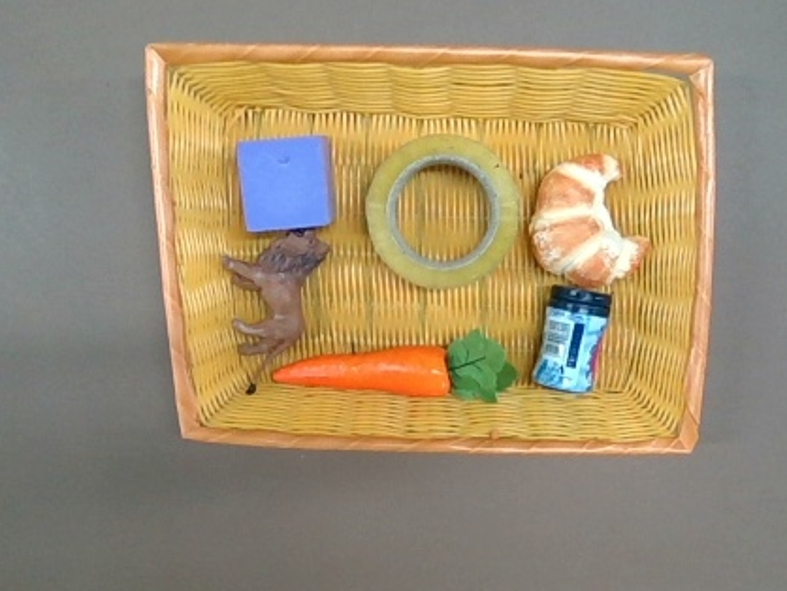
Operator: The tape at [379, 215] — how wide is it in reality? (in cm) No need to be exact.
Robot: 12 centimeters, roughly.
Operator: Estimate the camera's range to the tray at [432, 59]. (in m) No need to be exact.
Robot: Roughly 0.49 meters from the viewpoint.
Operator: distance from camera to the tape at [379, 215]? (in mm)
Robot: It's roughly 551 millimeters from the lens.
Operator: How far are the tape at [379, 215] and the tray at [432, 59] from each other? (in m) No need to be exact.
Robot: They're about 0.12 meters apart.
